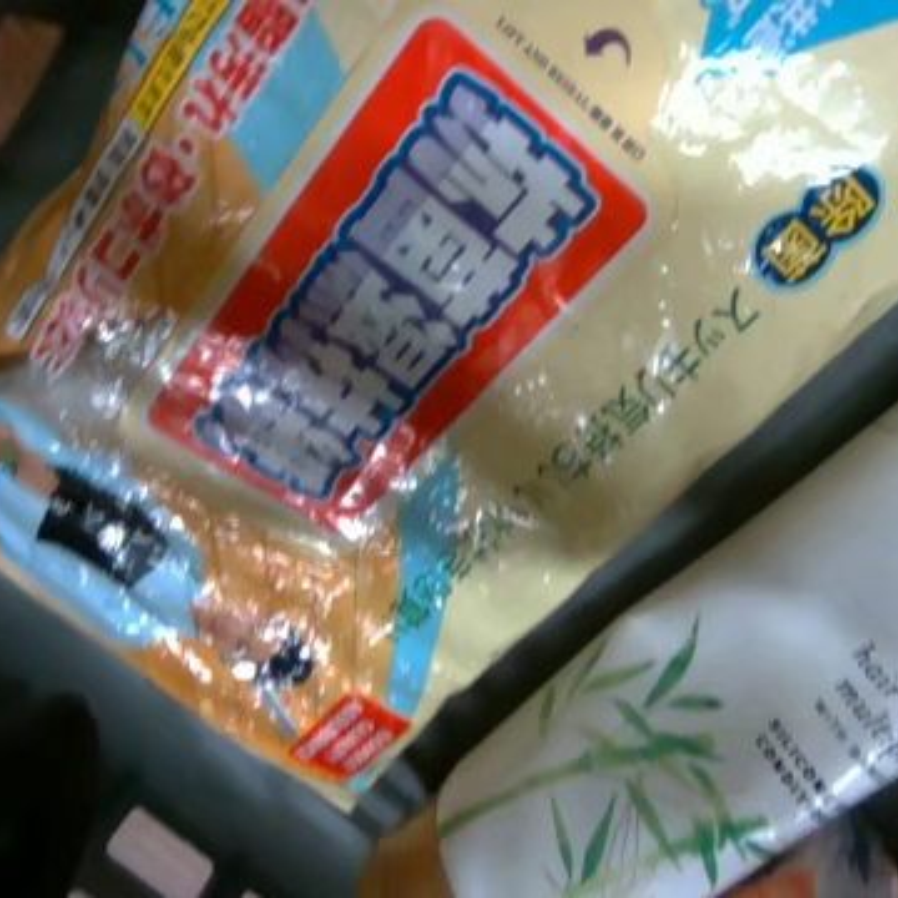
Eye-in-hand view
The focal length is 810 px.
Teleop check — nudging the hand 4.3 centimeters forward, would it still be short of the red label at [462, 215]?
Yes.
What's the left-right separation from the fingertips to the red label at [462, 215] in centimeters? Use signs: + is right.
-0.5
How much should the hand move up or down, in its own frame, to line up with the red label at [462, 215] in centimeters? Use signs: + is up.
5.0
